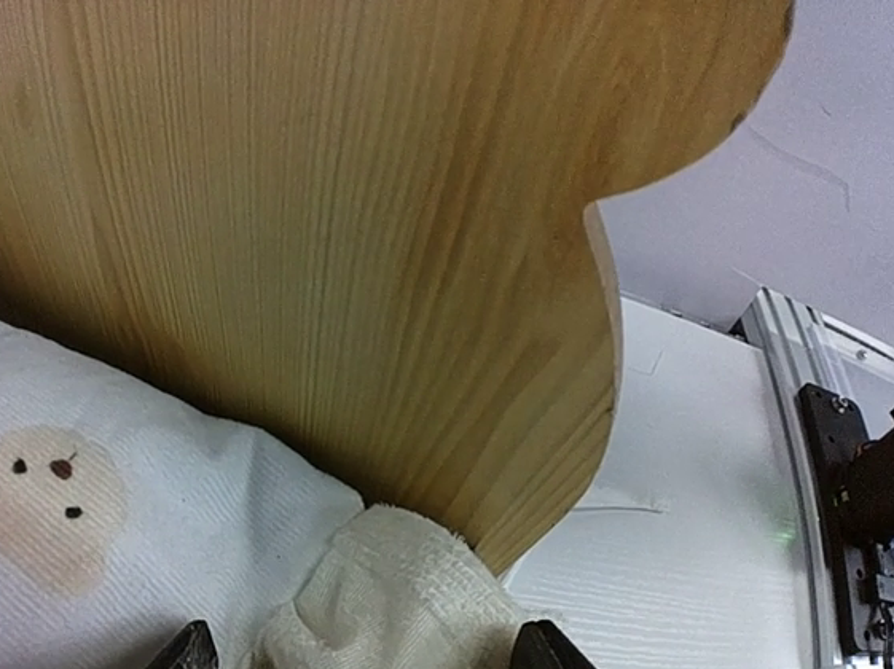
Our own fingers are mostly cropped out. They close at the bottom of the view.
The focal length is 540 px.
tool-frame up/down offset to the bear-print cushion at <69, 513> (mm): up by 23
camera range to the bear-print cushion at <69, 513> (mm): 93
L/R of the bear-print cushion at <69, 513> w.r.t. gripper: left
